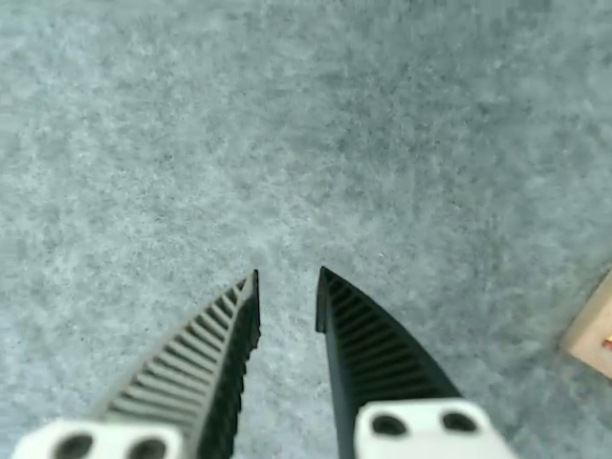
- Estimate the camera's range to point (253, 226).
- Estimated at 17.8 cm.
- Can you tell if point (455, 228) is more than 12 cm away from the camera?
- Yes.
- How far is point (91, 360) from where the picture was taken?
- It's 19.0 cm away.
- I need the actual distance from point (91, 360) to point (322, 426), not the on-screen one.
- Looks like 10.7 cm.
